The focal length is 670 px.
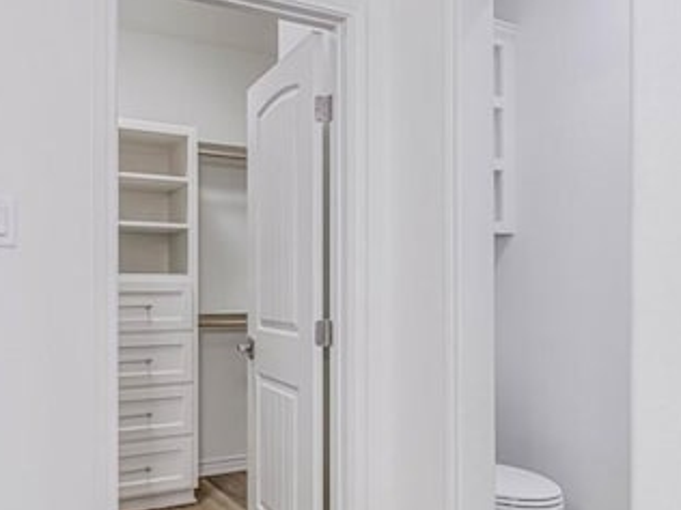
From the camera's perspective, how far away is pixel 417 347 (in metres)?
2.03

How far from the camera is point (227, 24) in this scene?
3.90 meters

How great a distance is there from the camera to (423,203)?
2.02 m

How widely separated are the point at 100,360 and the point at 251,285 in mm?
1176

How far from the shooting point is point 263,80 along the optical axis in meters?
2.69

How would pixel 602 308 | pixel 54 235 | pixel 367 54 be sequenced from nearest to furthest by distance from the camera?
pixel 54 235, pixel 367 54, pixel 602 308

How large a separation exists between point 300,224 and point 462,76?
0.74 meters

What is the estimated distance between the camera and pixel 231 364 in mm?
4188

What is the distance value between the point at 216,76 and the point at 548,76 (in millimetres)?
2140

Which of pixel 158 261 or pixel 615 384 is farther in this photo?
pixel 158 261

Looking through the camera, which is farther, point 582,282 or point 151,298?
point 151,298

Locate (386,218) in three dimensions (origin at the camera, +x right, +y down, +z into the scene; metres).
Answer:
(0.15, -0.11, 2.16)

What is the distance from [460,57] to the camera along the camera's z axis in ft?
6.30

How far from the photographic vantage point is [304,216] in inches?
90.3

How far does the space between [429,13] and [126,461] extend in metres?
2.60

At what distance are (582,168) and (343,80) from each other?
113cm

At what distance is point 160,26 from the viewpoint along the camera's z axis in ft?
13.0

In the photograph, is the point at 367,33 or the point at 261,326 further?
the point at 261,326

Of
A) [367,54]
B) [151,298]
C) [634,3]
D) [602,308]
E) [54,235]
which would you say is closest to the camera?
[634,3]

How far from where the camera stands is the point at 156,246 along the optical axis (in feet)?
13.3

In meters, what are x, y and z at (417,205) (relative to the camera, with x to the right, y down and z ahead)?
(0.23, -0.14, 2.05)

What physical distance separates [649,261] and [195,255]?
307 cm

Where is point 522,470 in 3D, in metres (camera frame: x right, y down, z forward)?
(0.74, 0.88, 2.69)
